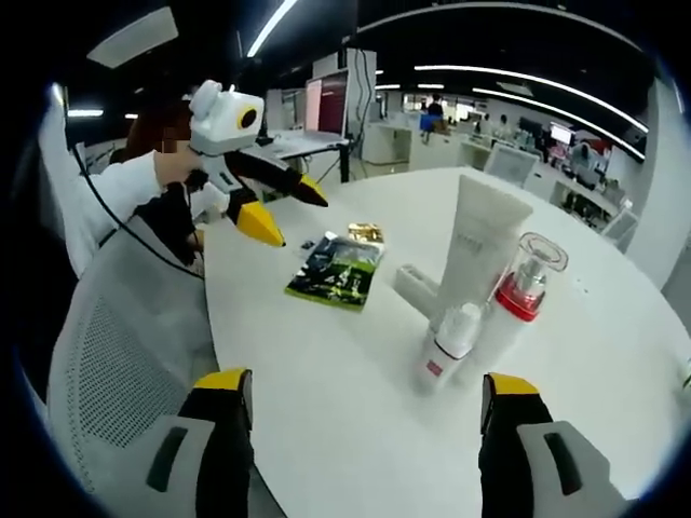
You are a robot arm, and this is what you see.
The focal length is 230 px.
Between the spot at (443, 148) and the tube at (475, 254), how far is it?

287.1 centimetres

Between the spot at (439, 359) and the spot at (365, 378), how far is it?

9.2 centimetres

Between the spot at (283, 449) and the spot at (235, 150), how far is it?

31.7 centimetres

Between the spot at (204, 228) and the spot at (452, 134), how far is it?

297.5 centimetres

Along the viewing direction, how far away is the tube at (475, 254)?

16.0 centimetres

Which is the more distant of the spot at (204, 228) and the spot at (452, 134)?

The spot at (452, 134)

